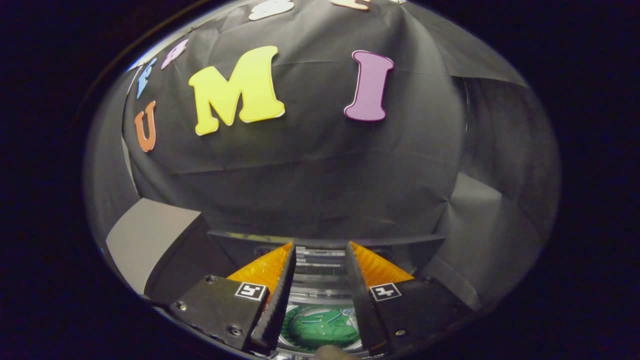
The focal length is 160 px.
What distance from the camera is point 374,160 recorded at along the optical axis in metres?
0.517

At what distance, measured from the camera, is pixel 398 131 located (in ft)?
1.486

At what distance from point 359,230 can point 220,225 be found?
704 mm

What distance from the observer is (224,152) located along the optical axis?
0.494 metres

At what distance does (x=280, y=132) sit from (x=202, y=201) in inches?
21.94

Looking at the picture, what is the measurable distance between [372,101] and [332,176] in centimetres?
31.6

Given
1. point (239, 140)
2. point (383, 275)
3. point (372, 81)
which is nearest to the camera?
point (383, 275)

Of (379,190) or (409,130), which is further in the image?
(379,190)

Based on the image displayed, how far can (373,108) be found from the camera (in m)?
0.426

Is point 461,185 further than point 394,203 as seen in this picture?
No

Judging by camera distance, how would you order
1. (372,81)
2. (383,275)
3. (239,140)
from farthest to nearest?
(239,140) → (372,81) → (383,275)

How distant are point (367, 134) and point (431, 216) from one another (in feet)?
1.436

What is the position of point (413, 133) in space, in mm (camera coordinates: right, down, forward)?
(286, -178, 438)

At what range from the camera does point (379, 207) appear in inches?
23.99

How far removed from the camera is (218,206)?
0.621 metres

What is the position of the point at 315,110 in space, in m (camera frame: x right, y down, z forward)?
(-0.028, -0.244, 0.434)

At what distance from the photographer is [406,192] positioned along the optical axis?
0.537 metres

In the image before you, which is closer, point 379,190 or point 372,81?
point 372,81

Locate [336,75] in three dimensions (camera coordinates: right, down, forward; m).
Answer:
(0.036, -0.360, 0.373)

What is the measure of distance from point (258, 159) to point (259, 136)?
0.305ft

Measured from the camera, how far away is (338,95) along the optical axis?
40.9cm

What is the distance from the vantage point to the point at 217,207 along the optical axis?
626 mm

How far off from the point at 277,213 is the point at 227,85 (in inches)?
23.62
